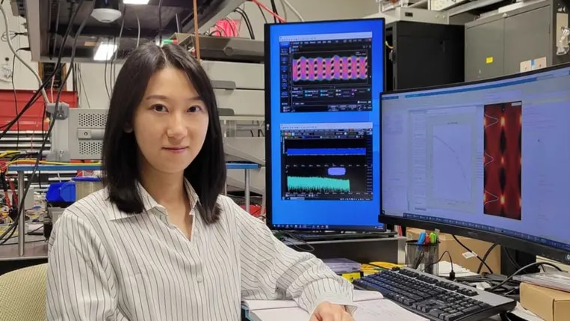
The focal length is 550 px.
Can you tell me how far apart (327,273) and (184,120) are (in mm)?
448

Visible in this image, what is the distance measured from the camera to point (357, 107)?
1688mm

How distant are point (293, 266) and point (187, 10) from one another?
1.28m

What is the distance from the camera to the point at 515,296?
3.89ft

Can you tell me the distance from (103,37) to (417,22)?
217 centimetres

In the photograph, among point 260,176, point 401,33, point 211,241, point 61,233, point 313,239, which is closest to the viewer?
point 61,233

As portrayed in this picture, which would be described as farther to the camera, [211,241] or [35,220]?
[35,220]

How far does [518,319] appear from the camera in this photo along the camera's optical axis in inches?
41.1

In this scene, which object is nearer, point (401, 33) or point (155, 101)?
point (155, 101)

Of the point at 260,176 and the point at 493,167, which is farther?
the point at 260,176

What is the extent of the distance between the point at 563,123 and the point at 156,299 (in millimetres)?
812

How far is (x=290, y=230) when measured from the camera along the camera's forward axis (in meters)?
1.75

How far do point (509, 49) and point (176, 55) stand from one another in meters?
3.05

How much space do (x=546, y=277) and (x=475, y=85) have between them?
434 mm

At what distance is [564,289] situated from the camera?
1.04 m

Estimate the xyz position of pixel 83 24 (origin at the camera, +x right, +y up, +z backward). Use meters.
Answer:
(-0.76, 0.51, -2.10)

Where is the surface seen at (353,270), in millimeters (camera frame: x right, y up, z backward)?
(187, -299, -1505)

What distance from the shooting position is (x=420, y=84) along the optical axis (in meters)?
3.73

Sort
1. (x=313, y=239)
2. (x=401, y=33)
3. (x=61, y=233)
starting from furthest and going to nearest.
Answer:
1. (x=401, y=33)
2. (x=313, y=239)
3. (x=61, y=233)

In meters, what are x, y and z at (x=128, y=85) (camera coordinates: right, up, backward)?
(-0.29, 0.14, -1.04)

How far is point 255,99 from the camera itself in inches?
77.3

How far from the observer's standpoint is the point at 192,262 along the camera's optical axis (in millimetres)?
1062

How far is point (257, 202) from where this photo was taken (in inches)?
83.9
